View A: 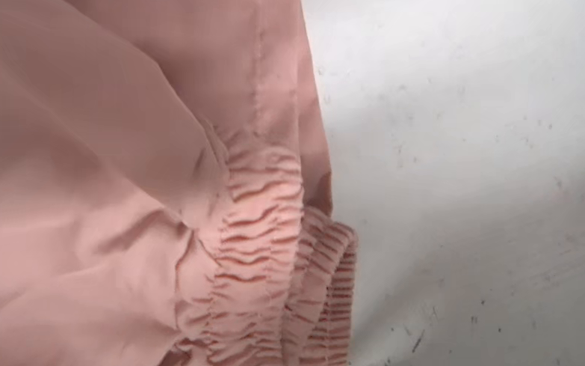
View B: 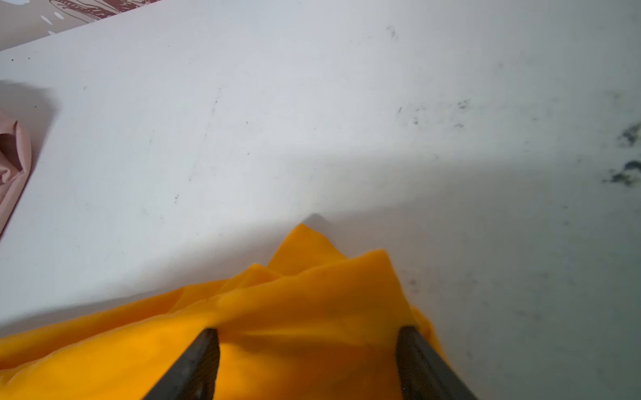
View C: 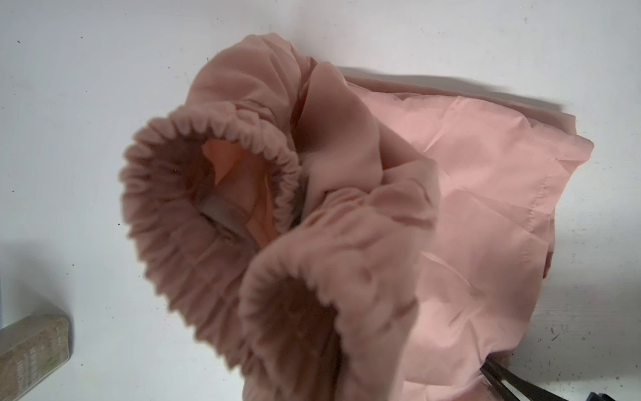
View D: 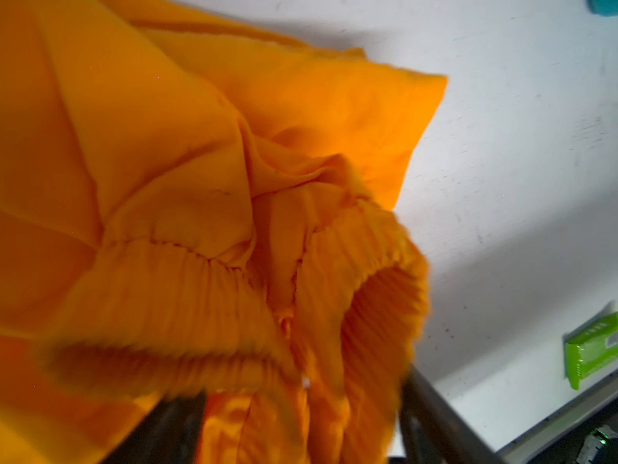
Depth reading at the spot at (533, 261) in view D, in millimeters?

257 mm.

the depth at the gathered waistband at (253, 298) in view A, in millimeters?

197 mm.

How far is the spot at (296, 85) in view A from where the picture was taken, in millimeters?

230 mm.

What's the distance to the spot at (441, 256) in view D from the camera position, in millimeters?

219 mm.

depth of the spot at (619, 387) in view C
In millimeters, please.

329 mm.

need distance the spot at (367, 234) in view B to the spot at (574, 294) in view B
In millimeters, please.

67 mm.

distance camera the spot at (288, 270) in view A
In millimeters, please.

197 mm.

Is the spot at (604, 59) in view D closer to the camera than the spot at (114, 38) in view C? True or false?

True.

